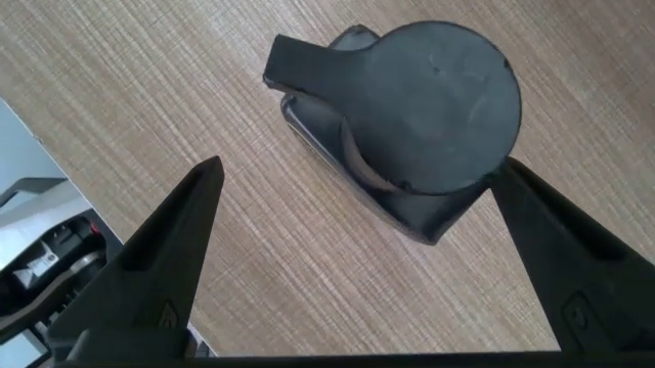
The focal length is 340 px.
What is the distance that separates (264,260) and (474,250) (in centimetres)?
11.9

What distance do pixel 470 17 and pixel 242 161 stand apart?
15.7 centimetres

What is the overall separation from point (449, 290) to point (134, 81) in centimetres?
21.7

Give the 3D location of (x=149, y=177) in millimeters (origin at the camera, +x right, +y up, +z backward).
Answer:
(-100, 3, -190)

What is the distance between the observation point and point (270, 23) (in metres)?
0.195

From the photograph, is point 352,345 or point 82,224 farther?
point 82,224

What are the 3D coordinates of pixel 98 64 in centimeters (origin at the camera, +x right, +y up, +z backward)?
(-13.2, 6.9, -19.3)

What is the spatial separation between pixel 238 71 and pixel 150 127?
0.060 meters

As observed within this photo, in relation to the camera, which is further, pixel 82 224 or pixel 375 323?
pixel 82 224

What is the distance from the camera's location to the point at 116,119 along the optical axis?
0.192 metres

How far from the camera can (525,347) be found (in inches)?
7.39

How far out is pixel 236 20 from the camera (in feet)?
0.640

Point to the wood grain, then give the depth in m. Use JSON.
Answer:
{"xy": [102, 102], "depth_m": 0.192}

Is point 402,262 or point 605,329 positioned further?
point 402,262

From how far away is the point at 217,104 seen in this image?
192 millimetres

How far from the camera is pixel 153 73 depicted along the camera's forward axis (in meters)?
0.193

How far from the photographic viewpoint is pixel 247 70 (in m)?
0.193

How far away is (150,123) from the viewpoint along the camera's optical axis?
192 mm
